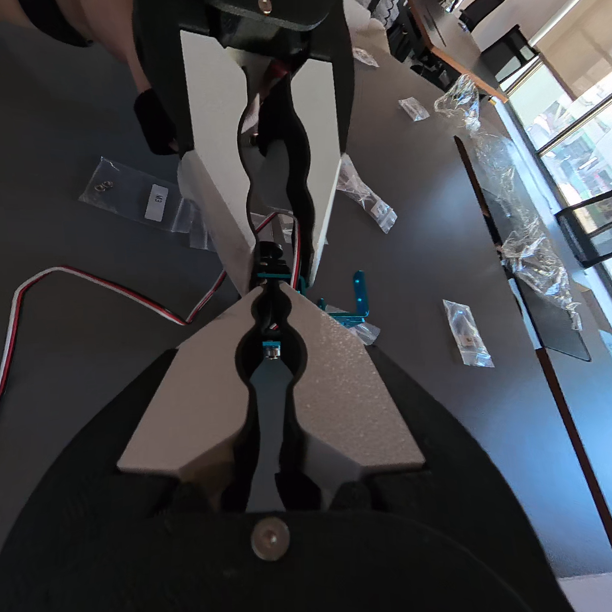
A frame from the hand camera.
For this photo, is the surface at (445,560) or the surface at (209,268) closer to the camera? the surface at (445,560)
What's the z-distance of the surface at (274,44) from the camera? approx. 14.3 cm
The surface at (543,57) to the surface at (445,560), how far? approx. 547.2 cm
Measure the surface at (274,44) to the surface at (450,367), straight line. approx. 25.1 cm
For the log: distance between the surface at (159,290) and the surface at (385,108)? approx. 43.6 cm
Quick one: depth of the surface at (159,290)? approx. 17.6 cm
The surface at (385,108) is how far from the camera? approx. 46.7 cm
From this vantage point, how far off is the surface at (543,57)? approx. 396.3 cm
